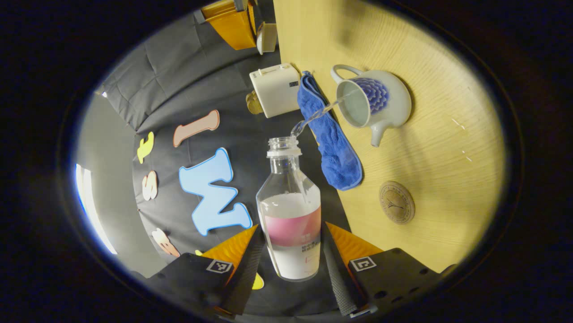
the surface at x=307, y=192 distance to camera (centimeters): 11.4
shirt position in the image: not visible
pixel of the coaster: x=396, y=202
